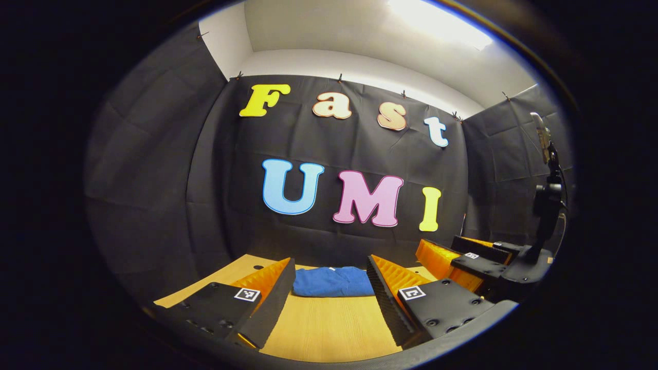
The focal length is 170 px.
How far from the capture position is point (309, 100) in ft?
2.813

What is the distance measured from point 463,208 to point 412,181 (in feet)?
1.667

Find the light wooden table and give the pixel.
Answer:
(329, 329)

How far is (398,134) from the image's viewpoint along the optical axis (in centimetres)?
88.0

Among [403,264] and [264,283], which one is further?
[403,264]

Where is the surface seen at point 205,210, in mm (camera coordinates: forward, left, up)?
(738, 700, -139)

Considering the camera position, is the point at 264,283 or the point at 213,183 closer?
the point at 264,283

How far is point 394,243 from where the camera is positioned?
0.835m

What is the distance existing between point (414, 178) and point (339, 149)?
1.530 feet

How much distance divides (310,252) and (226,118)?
1.056m

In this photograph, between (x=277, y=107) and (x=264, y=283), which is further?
(x=277, y=107)

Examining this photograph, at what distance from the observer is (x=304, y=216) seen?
826 mm

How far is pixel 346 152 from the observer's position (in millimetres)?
855

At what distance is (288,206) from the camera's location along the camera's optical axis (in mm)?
820

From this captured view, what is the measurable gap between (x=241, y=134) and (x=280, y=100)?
0.335 meters

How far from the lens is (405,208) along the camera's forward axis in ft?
2.757

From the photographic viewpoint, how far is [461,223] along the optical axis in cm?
85.0

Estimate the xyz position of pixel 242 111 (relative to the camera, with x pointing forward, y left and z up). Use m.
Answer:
(0.832, 0.552, 0.567)
